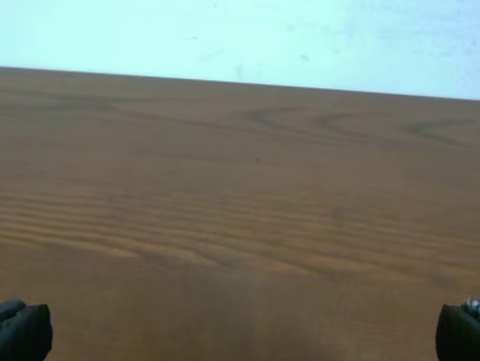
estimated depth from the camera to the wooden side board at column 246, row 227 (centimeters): 36.4
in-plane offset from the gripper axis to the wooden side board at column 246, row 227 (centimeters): 0.1 to the left, 12.9 down
